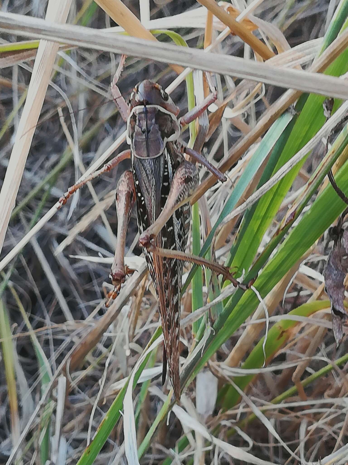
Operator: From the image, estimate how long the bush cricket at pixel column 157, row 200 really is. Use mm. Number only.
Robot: 62
